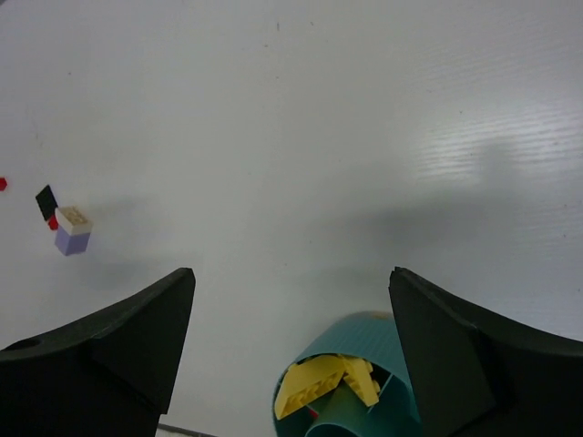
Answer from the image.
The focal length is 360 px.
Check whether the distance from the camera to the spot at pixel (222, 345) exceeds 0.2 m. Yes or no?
Yes.
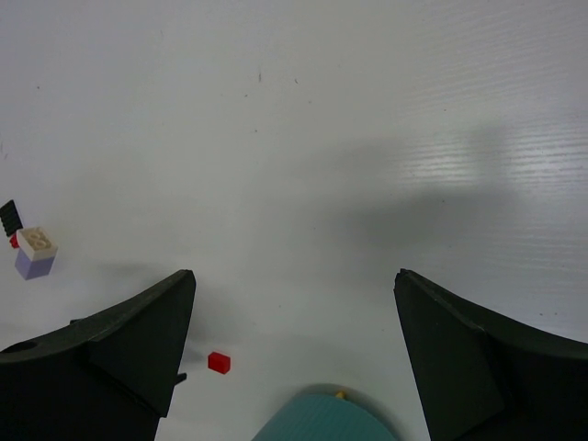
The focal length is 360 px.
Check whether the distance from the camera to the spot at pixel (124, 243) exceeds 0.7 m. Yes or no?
No.
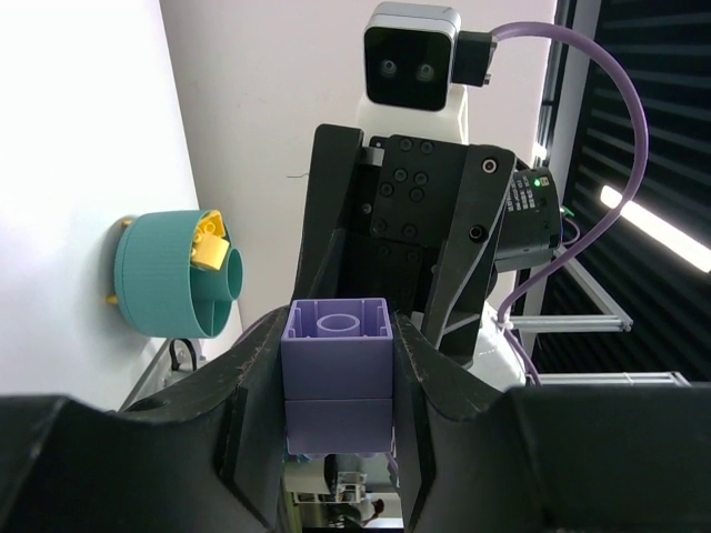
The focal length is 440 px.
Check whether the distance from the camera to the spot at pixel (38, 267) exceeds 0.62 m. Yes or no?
No.
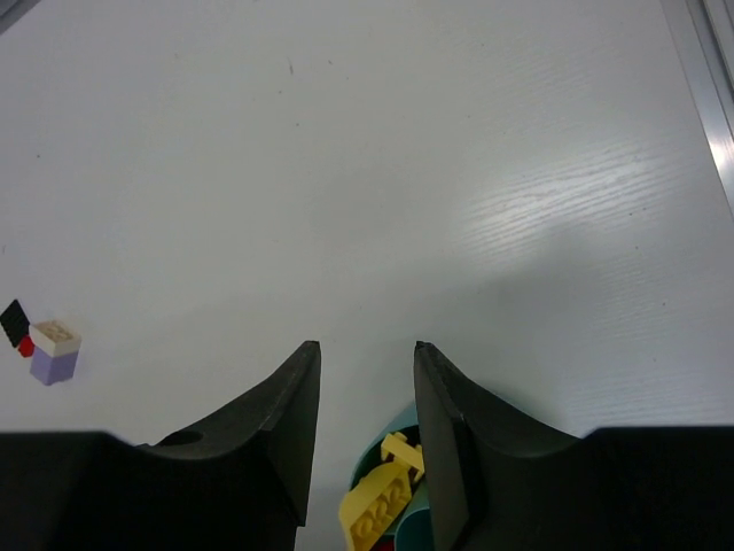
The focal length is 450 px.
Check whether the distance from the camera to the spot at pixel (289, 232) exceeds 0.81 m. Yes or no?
No.
